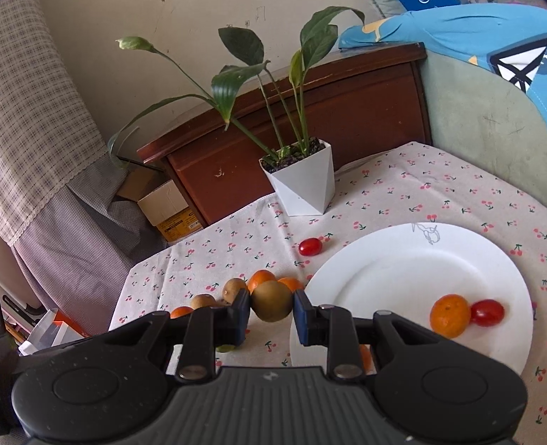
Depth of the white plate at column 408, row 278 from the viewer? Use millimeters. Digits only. 211
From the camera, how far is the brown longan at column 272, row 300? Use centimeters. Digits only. 12.7
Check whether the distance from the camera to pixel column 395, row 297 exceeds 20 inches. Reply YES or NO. NO
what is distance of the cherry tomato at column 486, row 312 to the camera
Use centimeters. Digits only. 13.4
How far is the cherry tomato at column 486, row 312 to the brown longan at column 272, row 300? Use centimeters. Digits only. 15.6
